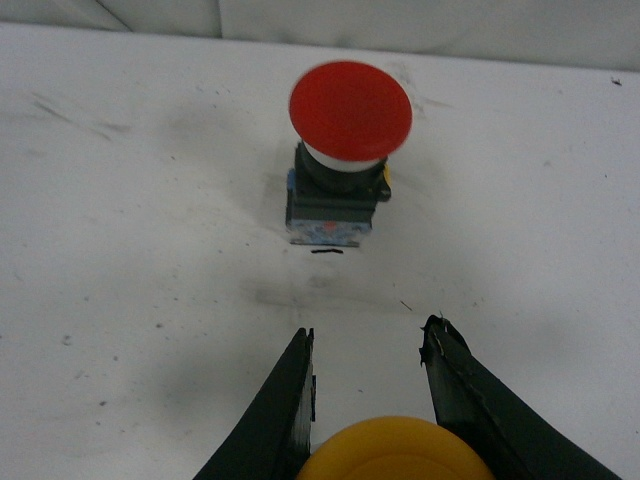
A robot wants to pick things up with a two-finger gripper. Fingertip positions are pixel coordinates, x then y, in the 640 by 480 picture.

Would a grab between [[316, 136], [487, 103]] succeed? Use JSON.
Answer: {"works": false, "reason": "finger_hits_object"}

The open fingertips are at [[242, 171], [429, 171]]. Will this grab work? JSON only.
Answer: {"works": true}

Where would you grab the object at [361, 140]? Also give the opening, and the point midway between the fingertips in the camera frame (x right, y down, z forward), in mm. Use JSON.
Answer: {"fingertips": [[260, 140], [418, 179]], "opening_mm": 60, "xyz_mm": [7, -32, 148]}

